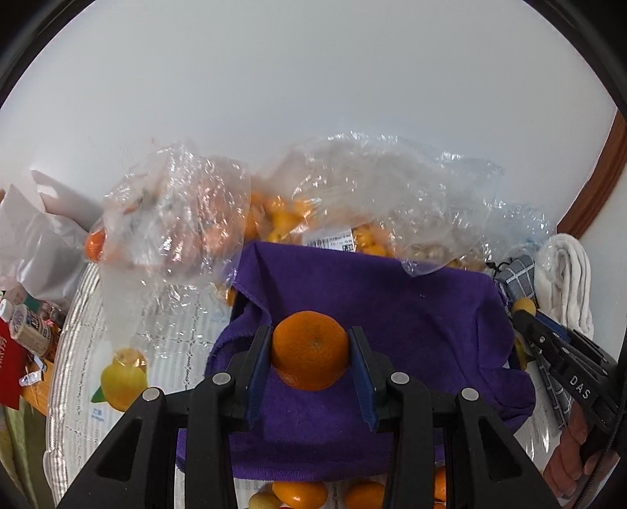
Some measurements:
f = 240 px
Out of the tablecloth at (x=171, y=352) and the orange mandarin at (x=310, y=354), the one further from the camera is the tablecloth.
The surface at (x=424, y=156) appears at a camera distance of 23cm.
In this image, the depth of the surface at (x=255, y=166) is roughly 28cm.
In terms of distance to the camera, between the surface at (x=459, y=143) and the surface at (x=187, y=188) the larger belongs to the surface at (x=459, y=143).
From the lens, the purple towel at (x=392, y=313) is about 25cm away.
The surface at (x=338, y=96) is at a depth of 22cm.
